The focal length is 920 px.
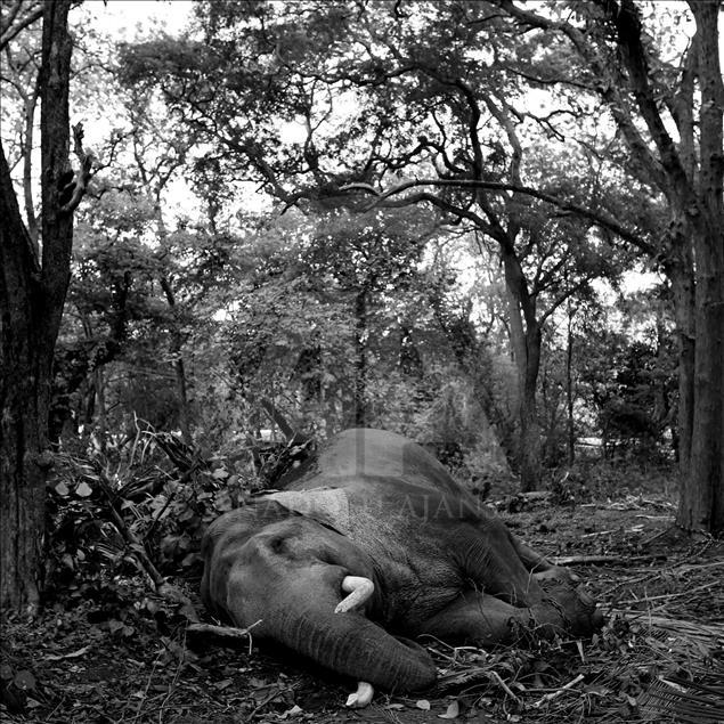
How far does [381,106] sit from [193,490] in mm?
13103

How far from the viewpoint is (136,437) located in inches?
280

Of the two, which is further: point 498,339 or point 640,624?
point 498,339

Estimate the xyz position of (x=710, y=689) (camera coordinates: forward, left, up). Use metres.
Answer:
(2.89, -1.10, -1.03)

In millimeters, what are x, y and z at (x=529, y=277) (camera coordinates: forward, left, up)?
(22297, -4061, 2044)

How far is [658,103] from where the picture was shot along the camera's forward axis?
37.5ft

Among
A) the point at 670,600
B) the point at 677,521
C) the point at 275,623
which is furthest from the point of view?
the point at 677,521

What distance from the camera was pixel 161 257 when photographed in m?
20.8

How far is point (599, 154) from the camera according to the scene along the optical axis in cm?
1917

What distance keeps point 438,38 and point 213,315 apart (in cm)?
767

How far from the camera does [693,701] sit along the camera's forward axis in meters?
3.19

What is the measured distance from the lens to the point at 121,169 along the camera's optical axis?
83.7ft

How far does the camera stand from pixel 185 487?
650 cm

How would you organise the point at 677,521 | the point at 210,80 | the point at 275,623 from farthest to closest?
1. the point at 210,80
2. the point at 677,521
3. the point at 275,623

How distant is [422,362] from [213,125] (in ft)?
23.8

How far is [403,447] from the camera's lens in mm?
7105

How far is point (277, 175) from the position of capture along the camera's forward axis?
18.4 m

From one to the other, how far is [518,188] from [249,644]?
739 centimetres

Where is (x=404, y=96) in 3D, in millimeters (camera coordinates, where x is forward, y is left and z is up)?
(17438, -799, 5034)

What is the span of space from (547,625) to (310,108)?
47.5 feet

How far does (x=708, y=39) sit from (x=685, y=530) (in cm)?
524

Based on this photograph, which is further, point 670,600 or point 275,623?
point 670,600
